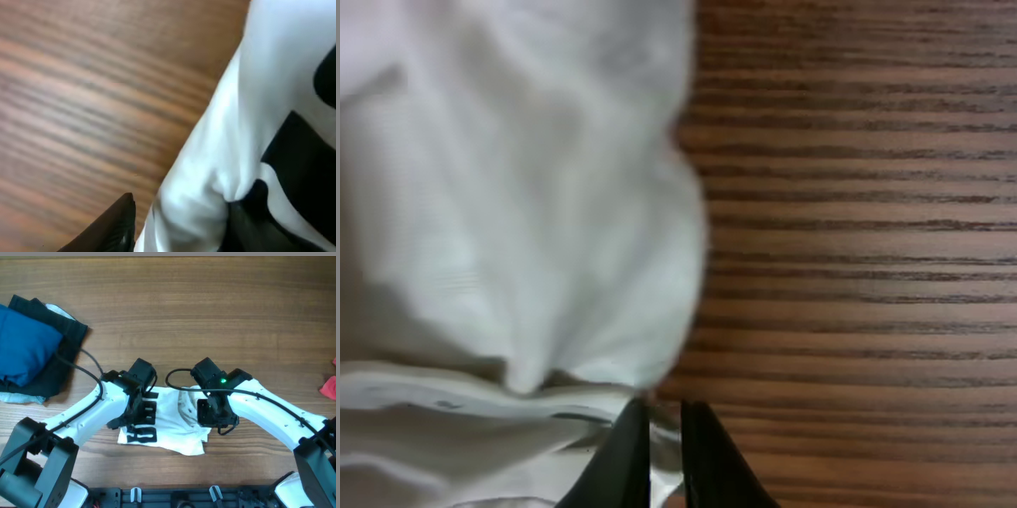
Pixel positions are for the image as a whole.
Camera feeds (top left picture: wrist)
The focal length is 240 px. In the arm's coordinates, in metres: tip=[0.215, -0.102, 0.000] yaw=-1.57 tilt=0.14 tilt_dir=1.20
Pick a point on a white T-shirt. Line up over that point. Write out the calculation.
White T-shirt: at (278, 63)
Where the gripper would land: (181, 205)
Offset right in the image ≈ 0.030 m
Offset up in the image ≈ 0.056 m
Image right, in the arm's axes = (cos(yaw), sin(yaw)) = (cos(-1.57), sin(-1.57)) = (0.001, -1.000)
Image up, in the arm's axes = (-sin(yaw), cos(yaw)) = (1.000, 0.001)
Move = offset right × image right + offset up × image up = 0.030 × (0.001, -1.000) + 0.056 × (1.000, 0.001) = (0.056, -0.030) m
Goal = tip + move = (0.215, -0.102) + (0.056, -0.030) = (0.271, -0.132) m
Distance to move = √(0.056² + (-0.030)²) = 0.064 m
Already lined up (within 0.02 m)? 0.064 ≥ 0.02, so no
